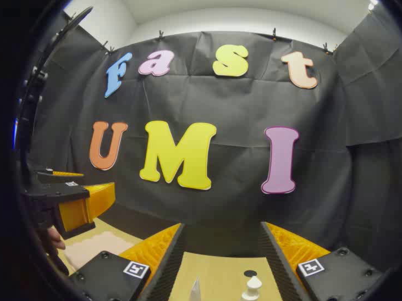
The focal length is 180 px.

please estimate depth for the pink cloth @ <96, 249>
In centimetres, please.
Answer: 60.8 cm.
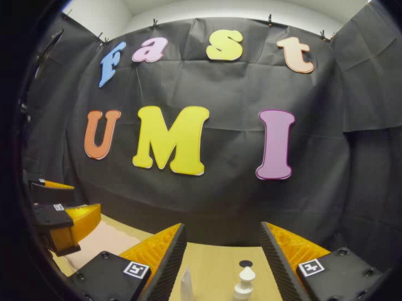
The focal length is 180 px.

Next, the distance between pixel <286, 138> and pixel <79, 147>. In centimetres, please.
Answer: 113.3 cm.
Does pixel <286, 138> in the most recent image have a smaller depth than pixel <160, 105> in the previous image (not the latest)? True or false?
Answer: True.
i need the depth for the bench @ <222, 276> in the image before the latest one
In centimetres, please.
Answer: 56.0 cm.
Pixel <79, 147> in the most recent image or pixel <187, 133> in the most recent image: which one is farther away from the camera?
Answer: Pixel <79, 147> in the most recent image.
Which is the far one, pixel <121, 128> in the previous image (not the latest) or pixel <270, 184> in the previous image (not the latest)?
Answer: Pixel <121, 128> in the previous image (not the latest).
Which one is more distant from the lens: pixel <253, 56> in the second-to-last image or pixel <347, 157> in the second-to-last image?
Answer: Pixel <253, 56> in the second-to-last image.
